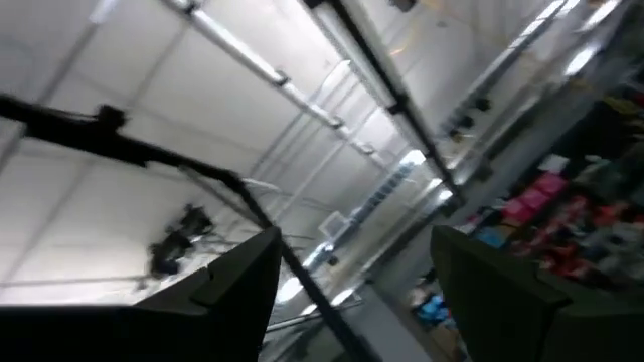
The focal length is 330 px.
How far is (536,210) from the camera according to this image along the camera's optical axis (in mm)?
2231

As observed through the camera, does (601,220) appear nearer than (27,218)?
No

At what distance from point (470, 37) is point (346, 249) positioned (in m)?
2.089

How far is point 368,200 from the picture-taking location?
9.670 ft

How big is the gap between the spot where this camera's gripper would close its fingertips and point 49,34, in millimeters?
1321

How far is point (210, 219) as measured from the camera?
76.92 inches

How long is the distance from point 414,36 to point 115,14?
60.55 inches

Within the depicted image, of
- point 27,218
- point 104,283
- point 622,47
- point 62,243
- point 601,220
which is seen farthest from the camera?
point 622,47

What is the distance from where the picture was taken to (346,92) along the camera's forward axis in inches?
74.69

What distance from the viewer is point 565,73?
301.1cm

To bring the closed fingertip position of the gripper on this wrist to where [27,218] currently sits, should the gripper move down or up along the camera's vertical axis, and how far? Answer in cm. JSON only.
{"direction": "down", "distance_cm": 13.2}

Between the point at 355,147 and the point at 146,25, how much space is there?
1.495 meters

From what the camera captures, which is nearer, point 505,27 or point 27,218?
point 27,218

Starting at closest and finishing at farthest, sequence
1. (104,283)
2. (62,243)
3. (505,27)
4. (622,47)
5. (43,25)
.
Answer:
1. (43,25)
2. (62,243)
3. (104,283)
4. (505,27)
5. (622,47)

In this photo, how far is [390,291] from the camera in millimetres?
3261

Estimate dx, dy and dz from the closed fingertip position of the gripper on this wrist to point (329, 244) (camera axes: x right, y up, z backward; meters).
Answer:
(0.045, -0.553, -2.905)

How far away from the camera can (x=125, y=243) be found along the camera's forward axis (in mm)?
1723

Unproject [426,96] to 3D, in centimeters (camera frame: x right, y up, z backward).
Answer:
(75.1, 63.6, -238.4)

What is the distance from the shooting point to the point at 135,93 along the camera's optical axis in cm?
125.6

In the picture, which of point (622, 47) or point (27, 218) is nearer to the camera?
point (27, 218)

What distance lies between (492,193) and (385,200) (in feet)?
3.215

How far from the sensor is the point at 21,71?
101.9 cm

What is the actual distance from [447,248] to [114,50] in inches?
54.02

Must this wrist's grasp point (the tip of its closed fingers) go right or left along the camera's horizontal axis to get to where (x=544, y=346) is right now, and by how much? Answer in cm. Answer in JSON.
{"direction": "right", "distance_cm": 3.0}

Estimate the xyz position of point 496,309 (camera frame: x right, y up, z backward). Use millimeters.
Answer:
(38, -28, -72)

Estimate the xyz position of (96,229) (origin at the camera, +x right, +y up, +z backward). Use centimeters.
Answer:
(-110.2, -22.7, -157.0)

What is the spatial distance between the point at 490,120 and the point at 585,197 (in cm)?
118.4
